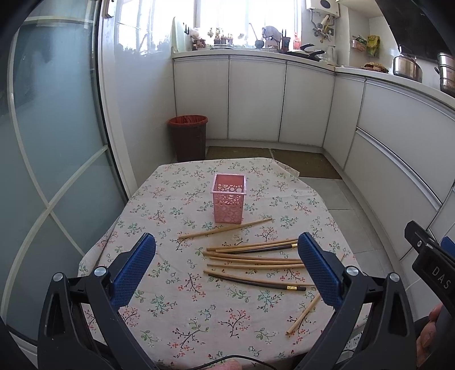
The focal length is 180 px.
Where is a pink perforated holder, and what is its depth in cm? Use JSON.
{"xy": [229, 198], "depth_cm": 38.6}
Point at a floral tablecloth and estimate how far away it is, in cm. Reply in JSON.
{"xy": [171, 307], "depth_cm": 25.5}
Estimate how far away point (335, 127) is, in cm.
109.0
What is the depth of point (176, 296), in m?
0.276
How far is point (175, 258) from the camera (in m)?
0.347
